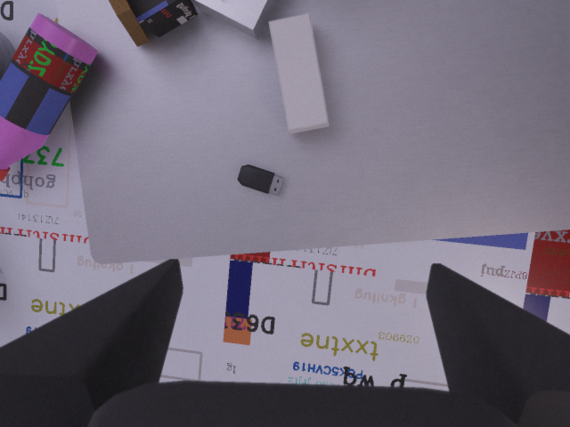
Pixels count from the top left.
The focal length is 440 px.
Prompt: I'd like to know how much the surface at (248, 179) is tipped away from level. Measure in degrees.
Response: 0°.

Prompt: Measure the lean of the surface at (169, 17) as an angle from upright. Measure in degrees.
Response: 0°.

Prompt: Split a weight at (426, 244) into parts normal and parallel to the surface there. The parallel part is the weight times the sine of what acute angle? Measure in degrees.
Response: 3°.

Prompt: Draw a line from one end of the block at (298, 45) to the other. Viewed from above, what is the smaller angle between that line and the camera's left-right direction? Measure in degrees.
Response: 80°.

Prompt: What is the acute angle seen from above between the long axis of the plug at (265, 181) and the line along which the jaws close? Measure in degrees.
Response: 17°.

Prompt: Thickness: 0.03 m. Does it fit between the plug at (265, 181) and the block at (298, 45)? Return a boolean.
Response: True

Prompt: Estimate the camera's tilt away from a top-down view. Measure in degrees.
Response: 8°.

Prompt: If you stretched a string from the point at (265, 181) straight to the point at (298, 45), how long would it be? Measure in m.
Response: 0.13 m.

